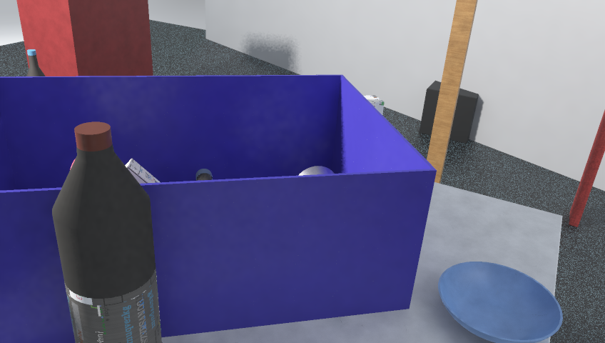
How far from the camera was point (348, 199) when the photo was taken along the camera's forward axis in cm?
63.0

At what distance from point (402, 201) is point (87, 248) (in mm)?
367

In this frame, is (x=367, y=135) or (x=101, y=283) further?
(x=367, y=135)

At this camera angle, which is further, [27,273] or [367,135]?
[367,135]

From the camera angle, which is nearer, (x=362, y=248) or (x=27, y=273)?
(x=27, y=273)

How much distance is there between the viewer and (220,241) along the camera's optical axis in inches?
24.25

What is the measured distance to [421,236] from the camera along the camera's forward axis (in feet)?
2.238

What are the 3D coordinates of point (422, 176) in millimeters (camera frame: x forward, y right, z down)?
(639, 147, 7)

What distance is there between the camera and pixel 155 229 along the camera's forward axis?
1.932ft

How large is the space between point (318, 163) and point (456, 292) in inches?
15.86

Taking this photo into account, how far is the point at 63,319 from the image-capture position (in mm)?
616

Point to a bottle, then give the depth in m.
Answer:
[106,245], 0.470 m

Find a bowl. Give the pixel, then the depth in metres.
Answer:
[499, 303], 0.755 metres

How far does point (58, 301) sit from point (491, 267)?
0.594m

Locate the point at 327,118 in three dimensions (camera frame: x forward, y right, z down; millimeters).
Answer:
(1014, 49, -103)

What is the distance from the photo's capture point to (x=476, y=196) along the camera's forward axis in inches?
41.41

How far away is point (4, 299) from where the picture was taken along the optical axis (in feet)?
1.924

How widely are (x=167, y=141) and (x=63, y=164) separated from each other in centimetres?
18.8

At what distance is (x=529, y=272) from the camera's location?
83.3 cm
